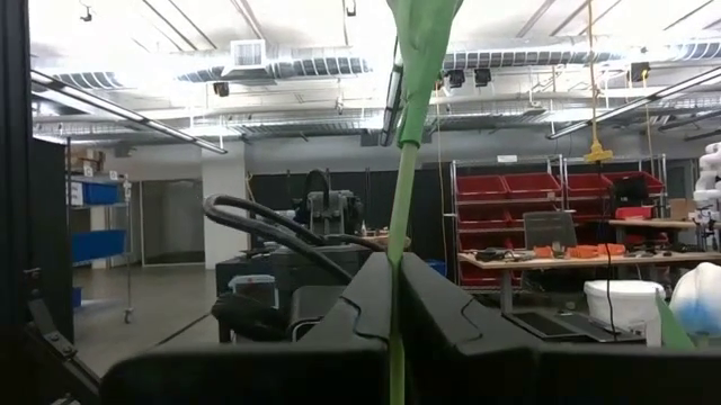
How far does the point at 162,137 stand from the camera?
5019mm

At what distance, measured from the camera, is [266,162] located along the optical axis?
5.119m

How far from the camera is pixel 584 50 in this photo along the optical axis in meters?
3.568

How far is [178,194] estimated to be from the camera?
523.5cm

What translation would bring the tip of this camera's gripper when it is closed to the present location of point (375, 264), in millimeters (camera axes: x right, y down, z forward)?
(-7, -3, -14)

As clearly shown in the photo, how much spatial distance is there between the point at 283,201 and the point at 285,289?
4.304 metres

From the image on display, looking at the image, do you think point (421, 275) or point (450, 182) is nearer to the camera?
point (421, 275)

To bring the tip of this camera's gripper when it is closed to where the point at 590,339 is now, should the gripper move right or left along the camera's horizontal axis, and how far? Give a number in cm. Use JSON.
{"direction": "right", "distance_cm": 107.7}

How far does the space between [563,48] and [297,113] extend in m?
3.082

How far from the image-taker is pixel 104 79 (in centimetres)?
362.8

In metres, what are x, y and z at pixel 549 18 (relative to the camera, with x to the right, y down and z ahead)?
(1.832, -1.828, 3.534)

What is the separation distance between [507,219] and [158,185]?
15.431 feet

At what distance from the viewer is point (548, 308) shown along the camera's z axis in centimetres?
289.4

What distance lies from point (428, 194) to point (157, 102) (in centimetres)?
346.7

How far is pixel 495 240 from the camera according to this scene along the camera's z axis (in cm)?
375.1

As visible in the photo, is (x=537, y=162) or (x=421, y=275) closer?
(x=421, y=275)

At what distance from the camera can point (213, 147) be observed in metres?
5.128

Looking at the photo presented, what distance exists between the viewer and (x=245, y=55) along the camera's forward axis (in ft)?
11.978

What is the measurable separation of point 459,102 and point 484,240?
71.38 inches

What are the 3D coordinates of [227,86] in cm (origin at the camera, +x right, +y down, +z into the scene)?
(-164.9, -144.1, 439.9)

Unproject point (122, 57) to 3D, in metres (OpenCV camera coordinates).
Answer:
(-2.377, -1.451, 3.555)

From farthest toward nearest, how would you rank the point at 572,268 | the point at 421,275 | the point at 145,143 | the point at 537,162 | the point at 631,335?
the point at 145,143
the point at 537,162
the point at 572,268
the point at 631,335
the point at 421,275

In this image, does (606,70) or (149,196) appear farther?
(149,196)

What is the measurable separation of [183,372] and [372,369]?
18 mm

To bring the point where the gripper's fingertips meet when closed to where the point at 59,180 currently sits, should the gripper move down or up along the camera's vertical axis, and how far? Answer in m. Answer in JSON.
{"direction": "up", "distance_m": 0.177}

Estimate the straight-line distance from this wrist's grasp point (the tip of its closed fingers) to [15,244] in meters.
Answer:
0.497

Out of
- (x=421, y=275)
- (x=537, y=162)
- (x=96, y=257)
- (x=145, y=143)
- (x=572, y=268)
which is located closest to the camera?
(x=421, y=275)
